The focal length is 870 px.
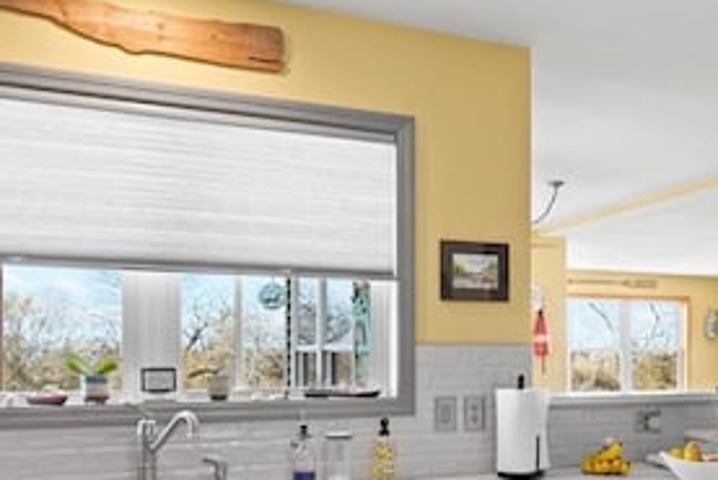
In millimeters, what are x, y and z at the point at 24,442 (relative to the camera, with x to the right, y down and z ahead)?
(-936, 592, 2710)

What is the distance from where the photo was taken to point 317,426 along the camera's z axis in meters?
2.94

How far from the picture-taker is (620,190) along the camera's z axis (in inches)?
236

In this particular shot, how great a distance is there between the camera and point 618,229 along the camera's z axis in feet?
24.3

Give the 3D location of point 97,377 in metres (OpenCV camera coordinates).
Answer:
(-0.78, 0.43, 2.87)

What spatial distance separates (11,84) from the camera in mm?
2802

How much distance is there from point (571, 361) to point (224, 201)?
8.79 m

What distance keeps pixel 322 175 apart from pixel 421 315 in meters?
0.59

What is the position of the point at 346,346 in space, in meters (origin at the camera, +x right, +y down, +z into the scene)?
(-0.04, 0.39, 3.18)

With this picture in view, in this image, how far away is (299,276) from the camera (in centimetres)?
302

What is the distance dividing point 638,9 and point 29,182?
1.98 m

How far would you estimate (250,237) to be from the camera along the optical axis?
118 inches

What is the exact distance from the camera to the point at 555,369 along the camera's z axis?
30.6ft

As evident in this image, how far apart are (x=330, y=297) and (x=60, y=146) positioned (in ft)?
3.15

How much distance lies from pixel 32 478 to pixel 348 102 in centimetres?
152

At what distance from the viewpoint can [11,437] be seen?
2.71m

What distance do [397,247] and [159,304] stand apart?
0.80 m

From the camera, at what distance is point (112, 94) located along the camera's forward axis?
2.86 meters
